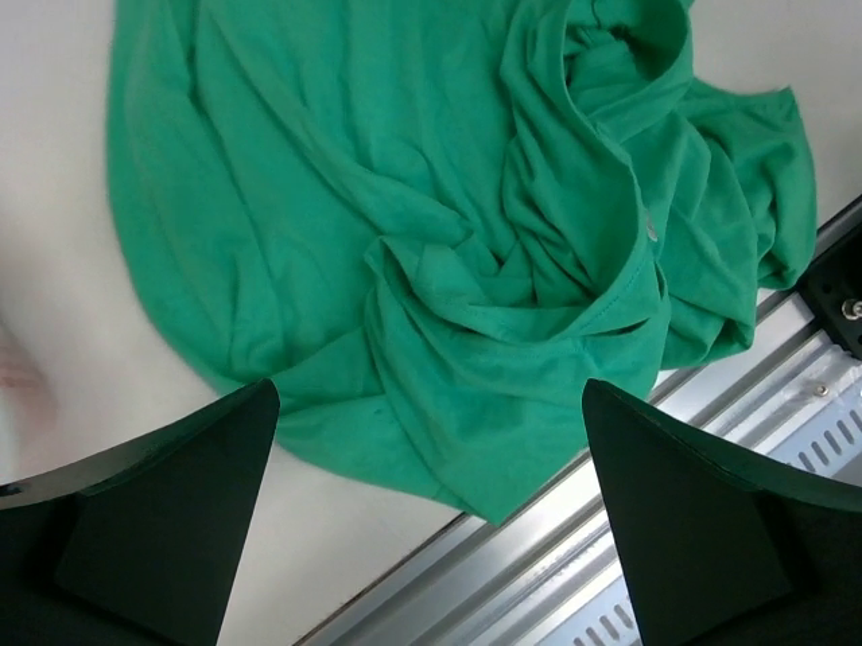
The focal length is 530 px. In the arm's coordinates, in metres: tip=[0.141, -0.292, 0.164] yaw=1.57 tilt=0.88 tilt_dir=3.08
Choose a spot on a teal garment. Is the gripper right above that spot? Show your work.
Teal garment: pixel (428, 214)
Going straight down, the gripper lands at: (414, 362)
Error right in the image: about 0.009 m
Error up in the image: about 0.080 m
Image right, in the arm's axes = (cos(yaw), sin(yaw)) = (cos(1.57), sin(1.57)) = (0.001, 1.000)
Image up, in the arm's axes = (-sin(yaw), cos(yaw)) = (-1.000, 0.001)
Move = error right * image right + error up * image up = 0.009 * (0.001, 1.000) + 0.080 * (-1.000, 0.001) = (-0.080, 0.009) m
Target = tip + move = (0.141, -0.292) + (-0.080, 0.009) = (0.061, -0.283) m
Distance to move = sqrt((-0.080)^2 + 0.009^2) = 0.081 m
Lined up (within 0.02 m)? 0.081 >= 0.02, so no
